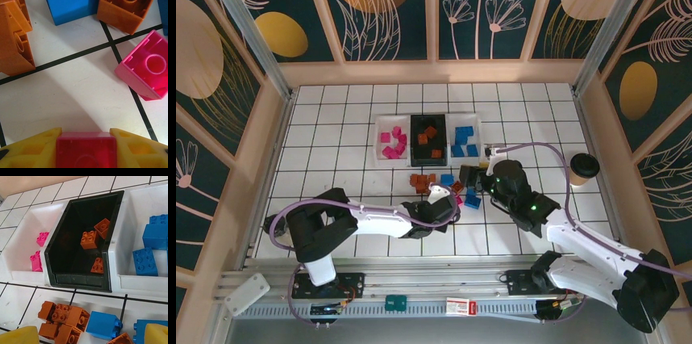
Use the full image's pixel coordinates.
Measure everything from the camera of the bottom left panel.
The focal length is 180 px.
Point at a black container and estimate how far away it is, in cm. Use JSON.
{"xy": [77, 278], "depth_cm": 30.4}
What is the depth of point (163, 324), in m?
0.220
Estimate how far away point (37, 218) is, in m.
0.446
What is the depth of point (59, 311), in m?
0.310
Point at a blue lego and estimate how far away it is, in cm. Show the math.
Position in the image: (104, 325)
Edges: (88, 322), (119, 329)
Apparent size = sqrt((119 - 88)^2 + (329 - 322)^2) = 32 px
Real size ≈ 4.6 cm
Distance from the camera = focal length * real size / apparent size = 180 * 4.6 / 32 = 25.9 cm
